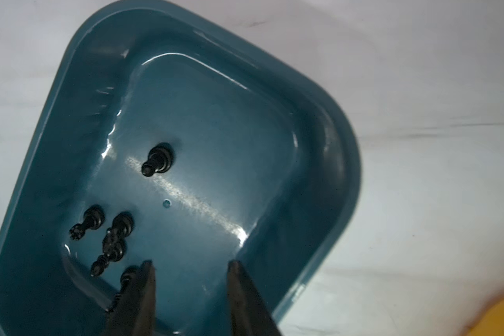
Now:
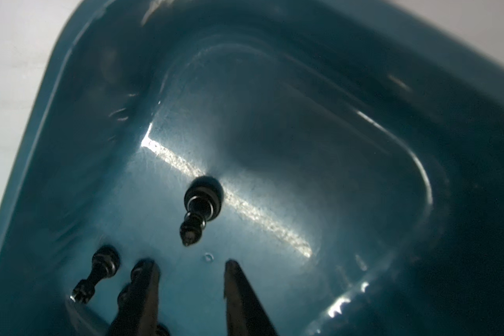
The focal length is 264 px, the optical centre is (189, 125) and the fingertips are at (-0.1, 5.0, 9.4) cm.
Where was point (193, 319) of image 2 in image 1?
[158, 257]
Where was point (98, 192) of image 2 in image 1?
[87, 163]
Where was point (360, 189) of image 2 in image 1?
[255, 140]
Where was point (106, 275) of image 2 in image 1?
[93, 226]
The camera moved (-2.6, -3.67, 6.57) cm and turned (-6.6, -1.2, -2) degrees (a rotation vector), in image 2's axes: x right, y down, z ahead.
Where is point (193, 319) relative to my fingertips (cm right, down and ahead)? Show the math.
Match in image 1: (158, 257)
Lens distortion: small
Without the rotation = (158, 257) rotated by (6.6, 1.2, 2) degrees = (161, 220)
Parallax in y = 220 - 319 = -99 px
Pixels from centre = 220 - 125 = 95 px
Depth = (focal length × move down - pixels from centre × move ahead) / parallax = (264 × (-3.67) - 95 × 6.57) / (-99) = (-968.88 - 624.15) / (-99) = -1593.03 / (-99) = 16.1 cm
Right of the camera ≈ 0.3 cm
Down from the camera ≈ 11.1 cm
Offset = (right, down, depth) - fingertips = (0.3, 11.1, 16.1) - (-0.1, 5.0, 9.4) = (0.4, 6.1, 6.7) cm
Would the fingertips close on that exact spot? no
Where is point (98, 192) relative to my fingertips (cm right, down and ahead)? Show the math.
Match in image 1: (87, 163)
Lens distortion: small
Without the rotation = (87, 163) rotated by (6.6, 1.2, 2) degrees = (93, 129)
Parallax in y = 129 - 192 = -63 px
Pixels from centre = 129 - 125 = 4 px
Depth = (focal length × move down - pixels from centre × move ahead) / parallax = (264 × (-3.67) - 4 × 6.57) / (-63) = (-968.88 - 26.28) / (-63) = -995.16 / (-63) = 15.8 cm
Right of the camera ≈ -5.4 cm
Down from the camera ≈ 3.8 cm
Offset = (right, down, depth) - fingertips = (-5.4, 3.8, 15.8) - (-0.1, 5.0, 9.4) = (-5.3, -1.2, 6.4) cm
Would the fingertips close on that exact spot? no
